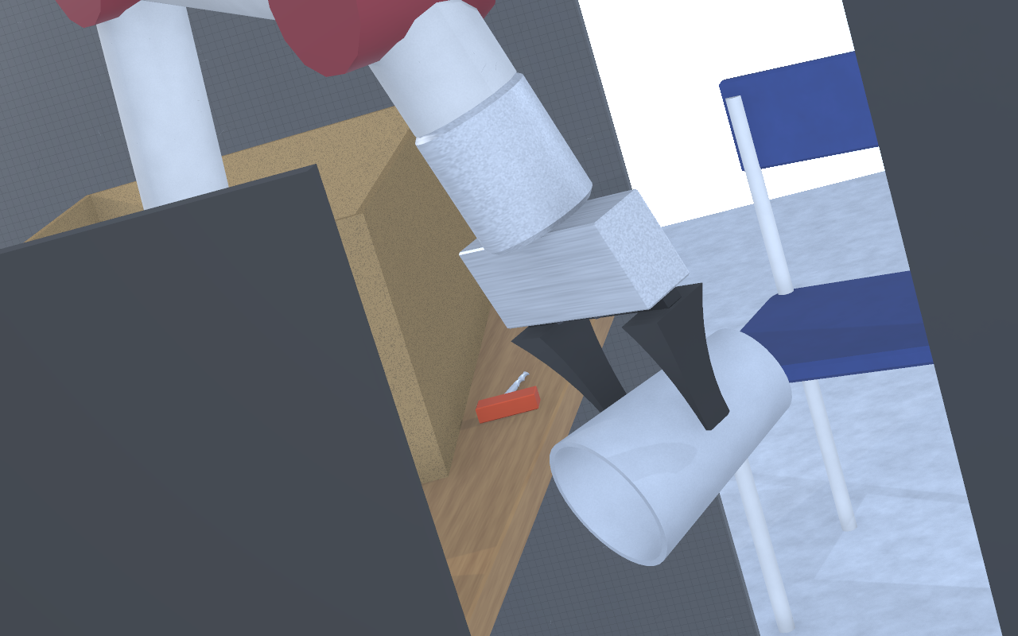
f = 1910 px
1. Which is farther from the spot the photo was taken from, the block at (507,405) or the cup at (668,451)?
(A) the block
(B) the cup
(A)
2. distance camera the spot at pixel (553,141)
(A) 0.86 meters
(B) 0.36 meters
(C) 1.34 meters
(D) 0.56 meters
(A)
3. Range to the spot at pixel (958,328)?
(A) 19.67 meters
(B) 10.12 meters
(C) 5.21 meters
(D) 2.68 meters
(D)
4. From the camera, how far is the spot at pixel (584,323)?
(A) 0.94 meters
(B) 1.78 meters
(A)
